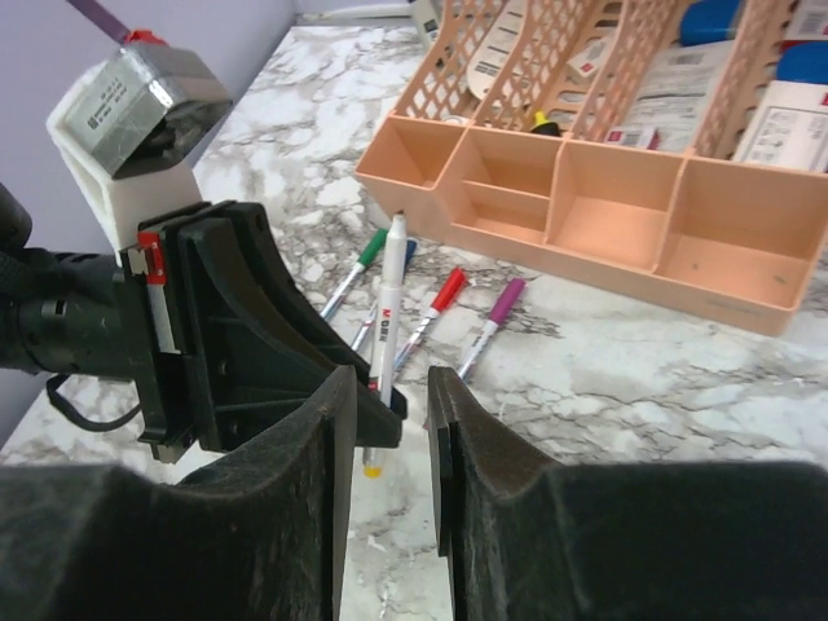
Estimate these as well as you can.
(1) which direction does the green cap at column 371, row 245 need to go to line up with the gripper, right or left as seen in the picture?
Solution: Right.
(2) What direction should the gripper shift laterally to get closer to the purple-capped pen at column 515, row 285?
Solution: Right.
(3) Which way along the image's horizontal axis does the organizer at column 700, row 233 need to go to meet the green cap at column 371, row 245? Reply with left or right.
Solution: Left.
